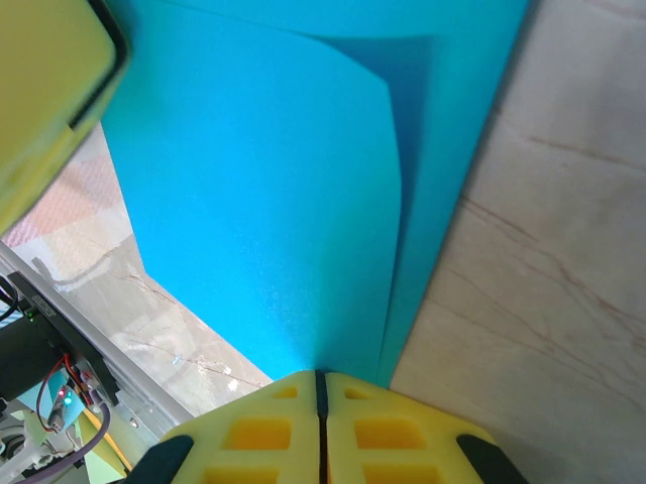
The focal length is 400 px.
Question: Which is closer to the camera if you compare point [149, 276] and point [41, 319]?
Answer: point [149, 276]

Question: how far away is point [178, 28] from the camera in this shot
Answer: 67 mm

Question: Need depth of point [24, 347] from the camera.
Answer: 350 mm

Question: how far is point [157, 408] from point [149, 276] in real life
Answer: 165 mm

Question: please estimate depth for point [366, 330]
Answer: 74 mm

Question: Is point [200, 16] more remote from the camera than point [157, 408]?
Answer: no

